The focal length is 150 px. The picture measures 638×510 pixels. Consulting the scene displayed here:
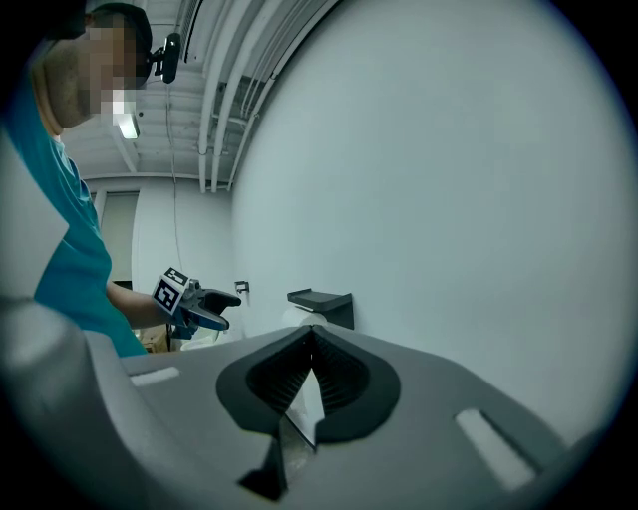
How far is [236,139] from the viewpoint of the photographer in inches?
59.41

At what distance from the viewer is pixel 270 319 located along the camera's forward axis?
2.645ft

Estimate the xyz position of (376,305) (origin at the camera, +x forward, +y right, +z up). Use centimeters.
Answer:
(29.7, 12.1, -11.1)

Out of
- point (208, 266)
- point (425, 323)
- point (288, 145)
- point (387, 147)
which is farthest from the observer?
point (208, 266)

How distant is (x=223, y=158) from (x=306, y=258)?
7.267 ft

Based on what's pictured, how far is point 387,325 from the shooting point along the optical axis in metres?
0.276

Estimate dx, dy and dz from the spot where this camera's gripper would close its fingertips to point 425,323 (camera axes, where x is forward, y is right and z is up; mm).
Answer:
(111, 192, -70)

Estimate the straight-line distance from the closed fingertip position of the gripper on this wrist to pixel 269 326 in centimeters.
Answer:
86.4

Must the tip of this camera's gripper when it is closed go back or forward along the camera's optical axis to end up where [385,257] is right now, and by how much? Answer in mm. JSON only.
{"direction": "forward", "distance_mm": 176}

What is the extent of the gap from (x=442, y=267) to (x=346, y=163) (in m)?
0.318

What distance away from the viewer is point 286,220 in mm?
606

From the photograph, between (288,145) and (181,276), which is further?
(288,145)

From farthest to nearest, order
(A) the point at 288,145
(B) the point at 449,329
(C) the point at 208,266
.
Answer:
(C) the point at 208,266 > (A) the point at 288,145 > (B) the point at 449,329

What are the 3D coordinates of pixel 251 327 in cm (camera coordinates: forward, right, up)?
(123.6, -61.8, -68.4)

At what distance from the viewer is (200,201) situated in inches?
75.44

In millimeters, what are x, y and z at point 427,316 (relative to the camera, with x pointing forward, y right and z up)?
(216, 186, -109)

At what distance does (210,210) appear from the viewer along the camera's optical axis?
1989 millimetres

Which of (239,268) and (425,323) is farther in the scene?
(239,268)

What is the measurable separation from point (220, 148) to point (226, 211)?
1.071 metres

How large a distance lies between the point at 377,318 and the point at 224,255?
228.2cm

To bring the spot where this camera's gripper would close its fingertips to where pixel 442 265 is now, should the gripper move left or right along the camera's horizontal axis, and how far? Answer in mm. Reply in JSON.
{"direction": "right", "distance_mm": 203}

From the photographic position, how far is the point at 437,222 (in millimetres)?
205

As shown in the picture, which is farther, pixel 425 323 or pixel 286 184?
pixel 286 184

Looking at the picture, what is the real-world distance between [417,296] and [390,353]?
0.215 m

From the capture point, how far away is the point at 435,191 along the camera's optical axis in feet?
0.663

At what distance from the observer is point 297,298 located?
0.375 m

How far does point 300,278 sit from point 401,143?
18.93 inches
